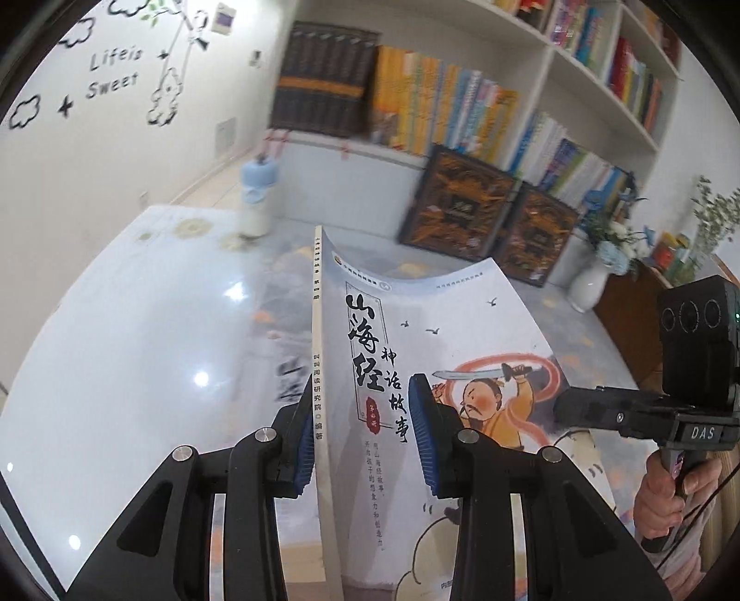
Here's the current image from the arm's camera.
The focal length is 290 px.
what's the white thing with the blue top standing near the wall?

a bottle or similar container

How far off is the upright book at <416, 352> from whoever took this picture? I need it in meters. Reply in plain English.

The camera is 0.154 metres from the upright book at <416, 352>.

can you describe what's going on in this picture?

a black gripper is holding a thin illustrated book with chinese writing on its cover over a shiny table. behind it are white shelves full of books, a vase of flowers and a white wall with black doodles. on the right, someone's hand is holding another black device by its handle.

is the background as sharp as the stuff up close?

no, the shelves and wall behind look softer and a bit blurry.

